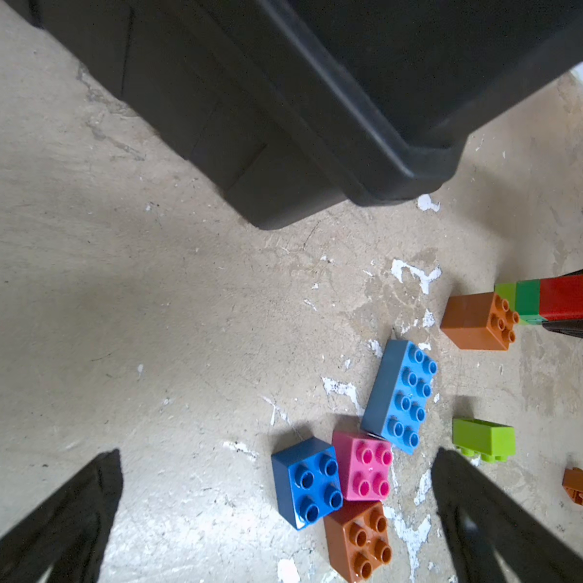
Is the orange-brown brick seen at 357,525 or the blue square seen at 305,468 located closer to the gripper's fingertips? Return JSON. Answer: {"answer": "blue square"}
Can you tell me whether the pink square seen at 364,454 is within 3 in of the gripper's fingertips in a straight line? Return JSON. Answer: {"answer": false}
